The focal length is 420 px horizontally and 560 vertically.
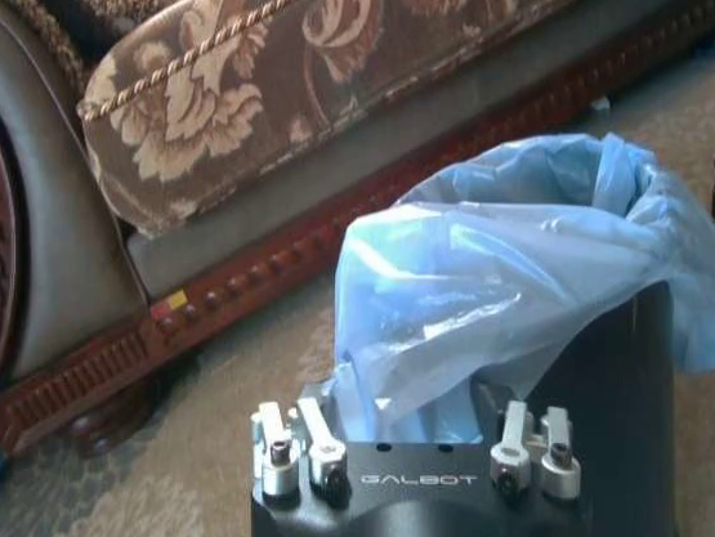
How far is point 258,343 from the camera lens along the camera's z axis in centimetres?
85.3

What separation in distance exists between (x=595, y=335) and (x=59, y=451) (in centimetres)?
96.1

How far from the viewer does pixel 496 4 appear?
687 millimetres

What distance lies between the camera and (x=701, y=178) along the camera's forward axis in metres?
0.698

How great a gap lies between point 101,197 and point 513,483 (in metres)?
0.710

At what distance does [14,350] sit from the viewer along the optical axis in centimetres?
68.6

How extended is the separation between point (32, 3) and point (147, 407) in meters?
0.523

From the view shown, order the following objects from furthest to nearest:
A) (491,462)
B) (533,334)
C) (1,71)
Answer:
(1,71) → (533,334) → (491,462)

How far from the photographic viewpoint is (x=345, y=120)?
67.3cm

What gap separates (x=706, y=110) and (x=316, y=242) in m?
0.867

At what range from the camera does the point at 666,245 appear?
221mm

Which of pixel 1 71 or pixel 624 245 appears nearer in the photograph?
pixel 624 245

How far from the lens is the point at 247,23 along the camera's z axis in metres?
0.613

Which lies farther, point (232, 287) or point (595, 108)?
point (595, 108)

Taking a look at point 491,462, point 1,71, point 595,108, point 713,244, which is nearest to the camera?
point 491,462

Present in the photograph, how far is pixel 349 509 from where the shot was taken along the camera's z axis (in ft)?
0.407

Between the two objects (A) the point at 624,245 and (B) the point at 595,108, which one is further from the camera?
(B) the point at 595,108

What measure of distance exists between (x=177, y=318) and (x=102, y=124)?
261mm

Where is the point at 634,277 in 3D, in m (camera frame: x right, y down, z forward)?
(0.146, 0.004, 0.211)

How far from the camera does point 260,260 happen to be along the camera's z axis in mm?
759

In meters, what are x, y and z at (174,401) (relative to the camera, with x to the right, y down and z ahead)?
(-0.345, 0.188, 0.820)

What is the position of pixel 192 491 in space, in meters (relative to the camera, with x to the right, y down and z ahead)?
(-0.240, 0.244, 0.631)

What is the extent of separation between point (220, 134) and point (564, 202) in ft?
1.560
